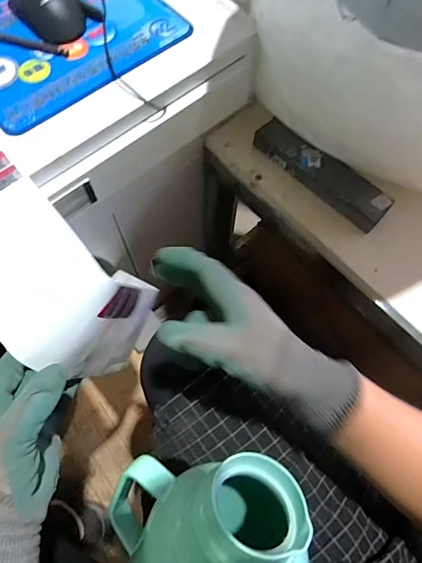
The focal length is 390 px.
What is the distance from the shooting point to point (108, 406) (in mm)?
822

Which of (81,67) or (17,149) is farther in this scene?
(81,67)

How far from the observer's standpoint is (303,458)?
0.38m

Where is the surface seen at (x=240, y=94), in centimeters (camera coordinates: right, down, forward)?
(3.9, -25.0, 51.5)

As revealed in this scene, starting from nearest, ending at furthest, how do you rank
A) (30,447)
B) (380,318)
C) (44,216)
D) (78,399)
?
1. (30,447)
2. (44,216)
3. (380,318)
4. (78,399)

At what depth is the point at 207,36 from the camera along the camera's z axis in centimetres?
46.1

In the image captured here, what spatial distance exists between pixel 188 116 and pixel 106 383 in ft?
1.93

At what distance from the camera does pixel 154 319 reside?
87.0 cm

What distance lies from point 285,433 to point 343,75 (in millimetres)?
333

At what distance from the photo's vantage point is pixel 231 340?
293 mm

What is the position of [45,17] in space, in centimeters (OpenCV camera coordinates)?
(-18.9, -30.2, 43.9)

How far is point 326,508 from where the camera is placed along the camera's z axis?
0.36 metres

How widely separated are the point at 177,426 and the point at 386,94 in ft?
1.15

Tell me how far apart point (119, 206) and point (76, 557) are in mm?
411

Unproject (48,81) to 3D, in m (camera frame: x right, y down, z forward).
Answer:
(-0.179, -0.221, 0.425)

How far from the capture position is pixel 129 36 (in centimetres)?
45.1

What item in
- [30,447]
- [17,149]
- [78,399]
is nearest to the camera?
[30,447]

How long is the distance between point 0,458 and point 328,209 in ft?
1.44

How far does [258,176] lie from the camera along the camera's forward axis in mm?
527

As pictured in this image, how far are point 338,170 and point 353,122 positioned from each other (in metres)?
0.11

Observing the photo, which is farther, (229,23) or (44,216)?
(229,23)

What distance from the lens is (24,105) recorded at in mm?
411

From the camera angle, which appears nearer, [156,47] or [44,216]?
[44,216]
